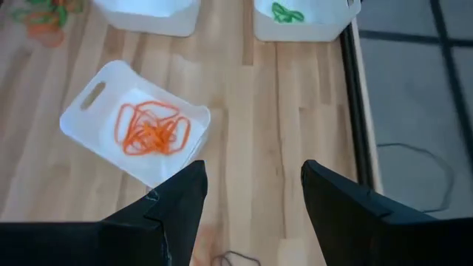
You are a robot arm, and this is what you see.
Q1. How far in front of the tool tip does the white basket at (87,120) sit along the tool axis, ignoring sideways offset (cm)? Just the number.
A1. 28.4

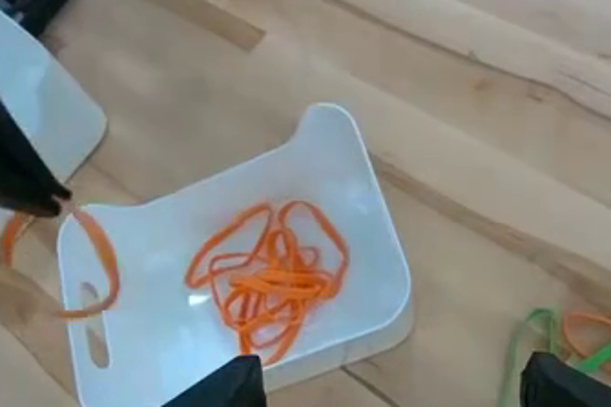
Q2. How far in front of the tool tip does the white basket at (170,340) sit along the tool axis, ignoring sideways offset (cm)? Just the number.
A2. 27.6

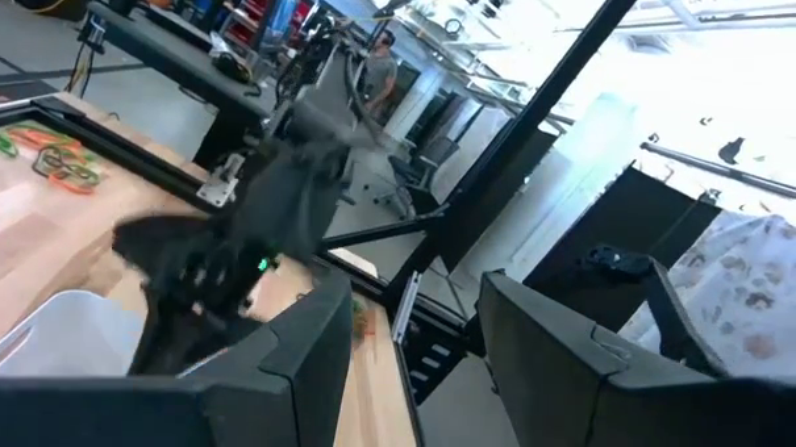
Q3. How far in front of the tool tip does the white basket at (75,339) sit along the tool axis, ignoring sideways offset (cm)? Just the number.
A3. 22.4

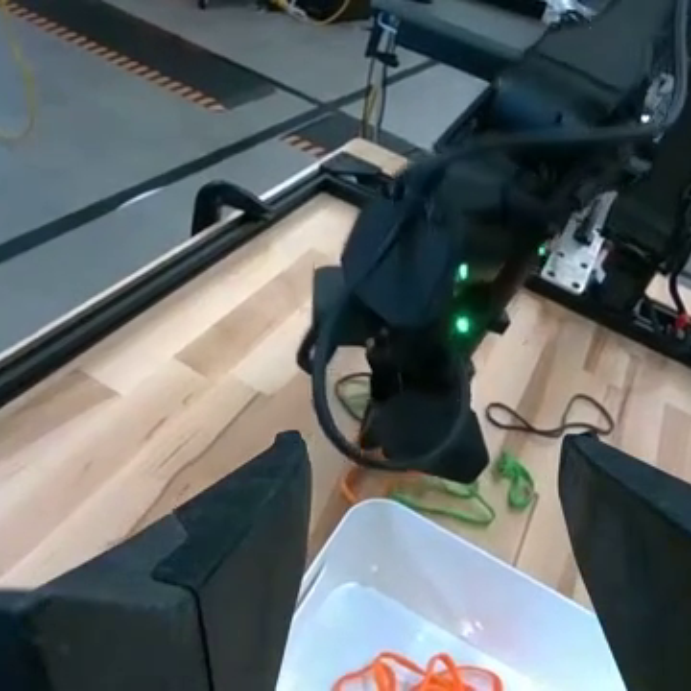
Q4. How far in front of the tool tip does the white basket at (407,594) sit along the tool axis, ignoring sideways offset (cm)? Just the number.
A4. 21.2

